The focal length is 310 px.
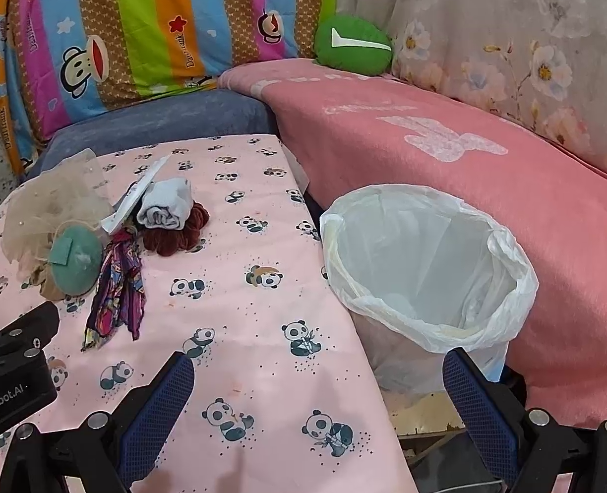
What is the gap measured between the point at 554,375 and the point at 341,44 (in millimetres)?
1365

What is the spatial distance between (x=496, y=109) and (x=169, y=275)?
3.666 ft

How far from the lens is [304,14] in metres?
1.063

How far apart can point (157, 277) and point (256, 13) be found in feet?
3.810

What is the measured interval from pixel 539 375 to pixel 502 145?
0.517m

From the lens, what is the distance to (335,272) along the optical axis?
0.285 meters

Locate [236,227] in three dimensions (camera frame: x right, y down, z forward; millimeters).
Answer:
(-78, -22, 355)

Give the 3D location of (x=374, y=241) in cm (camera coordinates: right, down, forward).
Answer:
(10.4, -0.8, 44.7)

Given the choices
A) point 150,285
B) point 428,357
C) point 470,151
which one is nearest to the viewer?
point 428,357

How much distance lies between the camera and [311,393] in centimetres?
20.5

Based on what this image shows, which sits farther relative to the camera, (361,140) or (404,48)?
(404,48)

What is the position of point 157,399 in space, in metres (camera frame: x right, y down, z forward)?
(-0.046, 0.046, 0.078)

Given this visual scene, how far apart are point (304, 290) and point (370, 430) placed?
14.1cm

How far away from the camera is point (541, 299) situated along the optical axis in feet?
1.017

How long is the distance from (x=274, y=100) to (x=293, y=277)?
0.688 m

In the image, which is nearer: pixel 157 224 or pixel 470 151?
pixel 157 224

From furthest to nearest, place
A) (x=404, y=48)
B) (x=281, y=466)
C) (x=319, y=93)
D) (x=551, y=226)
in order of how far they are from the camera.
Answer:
(x=404, y=48) > (x=319, y=93) > (x=551, y=226) > (x=281, y=466)

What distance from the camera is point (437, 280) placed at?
1.482 ft

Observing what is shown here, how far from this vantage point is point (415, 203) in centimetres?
41.6

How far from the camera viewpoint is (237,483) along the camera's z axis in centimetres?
15.0

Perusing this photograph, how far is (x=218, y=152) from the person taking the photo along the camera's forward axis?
0.533m

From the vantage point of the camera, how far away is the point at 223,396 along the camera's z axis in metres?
0.200

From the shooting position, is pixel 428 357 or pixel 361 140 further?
pixel 361 140
